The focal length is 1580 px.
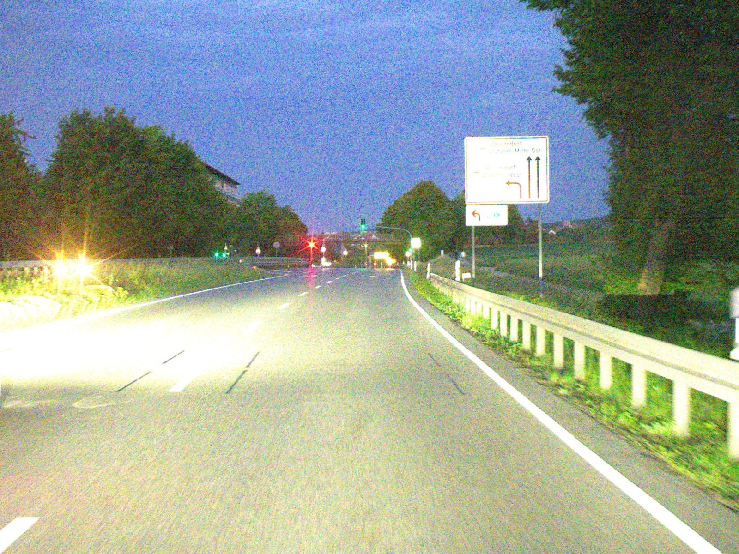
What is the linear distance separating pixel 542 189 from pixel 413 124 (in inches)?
172

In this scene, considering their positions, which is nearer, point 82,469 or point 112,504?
point 112,504

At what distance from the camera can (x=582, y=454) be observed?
38.6ft

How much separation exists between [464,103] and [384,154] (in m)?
2.88

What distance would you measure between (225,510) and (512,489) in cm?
202

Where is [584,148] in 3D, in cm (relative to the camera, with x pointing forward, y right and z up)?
(4768, 645, 383)

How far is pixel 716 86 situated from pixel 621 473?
17.0 metres

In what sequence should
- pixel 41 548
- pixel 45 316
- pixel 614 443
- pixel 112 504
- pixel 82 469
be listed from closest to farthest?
1. pixel 41 548
2. pixel 112 504
3. pixel 82 469
4. pixel 614 443
5. pixel 45 316

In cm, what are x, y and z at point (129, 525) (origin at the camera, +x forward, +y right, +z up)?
(861, -131, -134)

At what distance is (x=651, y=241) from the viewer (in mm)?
28201

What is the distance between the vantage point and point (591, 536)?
8472mm

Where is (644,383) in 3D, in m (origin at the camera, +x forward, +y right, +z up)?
(17.90, 3.10, -1.19)

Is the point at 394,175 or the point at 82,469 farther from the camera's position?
the point at 394,175

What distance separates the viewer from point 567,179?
47.7 meters

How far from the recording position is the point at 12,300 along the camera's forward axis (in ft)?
94.5

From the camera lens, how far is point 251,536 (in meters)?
8.28

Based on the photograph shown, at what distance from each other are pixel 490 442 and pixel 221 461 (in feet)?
7.79

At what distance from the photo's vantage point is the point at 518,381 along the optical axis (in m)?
17.9

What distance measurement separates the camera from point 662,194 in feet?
91.1

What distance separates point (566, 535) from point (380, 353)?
14.0 m

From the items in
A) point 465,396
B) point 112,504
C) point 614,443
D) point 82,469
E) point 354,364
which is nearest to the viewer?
point 112,504

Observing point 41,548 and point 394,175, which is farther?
point 394,175

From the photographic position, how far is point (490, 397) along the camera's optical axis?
16.0 m
